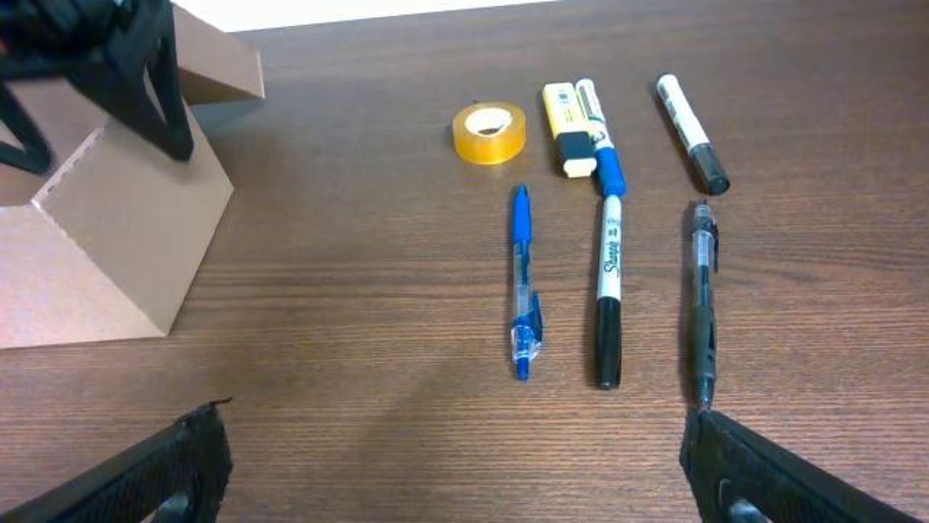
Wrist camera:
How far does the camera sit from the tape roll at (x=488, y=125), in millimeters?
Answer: Looks like 356 mm.
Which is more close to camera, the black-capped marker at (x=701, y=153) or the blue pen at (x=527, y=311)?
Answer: The closer one is the blue pen.
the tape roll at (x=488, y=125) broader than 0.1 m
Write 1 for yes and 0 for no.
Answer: 0
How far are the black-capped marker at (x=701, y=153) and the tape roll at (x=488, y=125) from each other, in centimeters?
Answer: About 15.0 cm.
